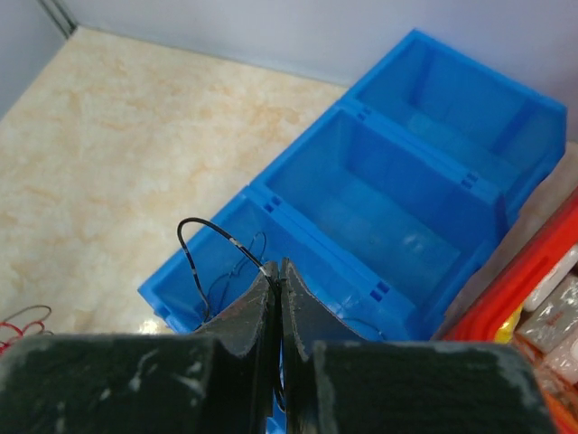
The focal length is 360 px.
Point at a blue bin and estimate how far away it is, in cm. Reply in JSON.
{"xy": [458, 108], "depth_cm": 47.8}
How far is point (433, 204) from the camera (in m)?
0.414
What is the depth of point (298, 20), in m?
0.506
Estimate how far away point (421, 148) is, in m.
0.379
